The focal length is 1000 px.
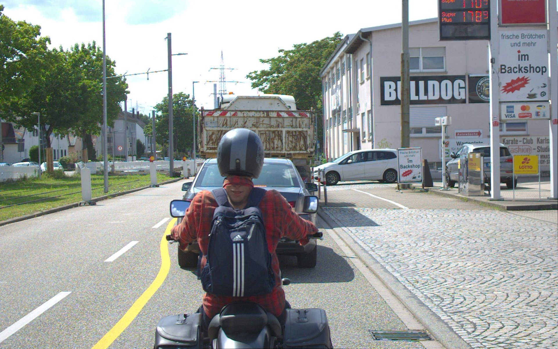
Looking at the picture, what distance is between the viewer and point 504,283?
1114cm

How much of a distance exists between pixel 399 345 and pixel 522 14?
1878 centimetres

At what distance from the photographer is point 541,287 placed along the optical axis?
35.3 ft

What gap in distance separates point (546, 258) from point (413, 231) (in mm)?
5209

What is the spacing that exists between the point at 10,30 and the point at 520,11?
3925 centimetres

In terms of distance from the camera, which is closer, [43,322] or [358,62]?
[43,322]

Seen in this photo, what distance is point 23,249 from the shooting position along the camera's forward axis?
53.5ft

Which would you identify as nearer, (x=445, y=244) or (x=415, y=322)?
(x=415, y=322)

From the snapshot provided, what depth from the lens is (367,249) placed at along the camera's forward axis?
51.7ft

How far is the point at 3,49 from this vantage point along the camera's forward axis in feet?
184

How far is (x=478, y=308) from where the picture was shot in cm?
957

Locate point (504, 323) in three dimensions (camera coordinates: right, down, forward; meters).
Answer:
(2.02, 1.34, 8.83)

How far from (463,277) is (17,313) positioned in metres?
5.20

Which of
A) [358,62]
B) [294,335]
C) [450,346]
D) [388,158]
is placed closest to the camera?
[294,335]

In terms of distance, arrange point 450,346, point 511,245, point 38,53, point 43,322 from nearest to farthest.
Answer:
point 450,346 < point 43,322 < point 511,245 < point 38,53

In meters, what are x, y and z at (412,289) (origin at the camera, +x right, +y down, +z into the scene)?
(1.53, 1.33, 11.25)

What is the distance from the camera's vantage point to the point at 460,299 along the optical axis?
10.1 m

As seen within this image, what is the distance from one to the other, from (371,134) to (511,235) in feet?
128

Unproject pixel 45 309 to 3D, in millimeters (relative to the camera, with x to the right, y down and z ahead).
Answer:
(-2283, 1355, 9821)

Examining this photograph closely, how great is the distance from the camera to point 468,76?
163 ft

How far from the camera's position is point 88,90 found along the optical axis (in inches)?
2909

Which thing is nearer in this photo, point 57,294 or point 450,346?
point 450,346

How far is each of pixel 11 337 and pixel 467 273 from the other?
602cm
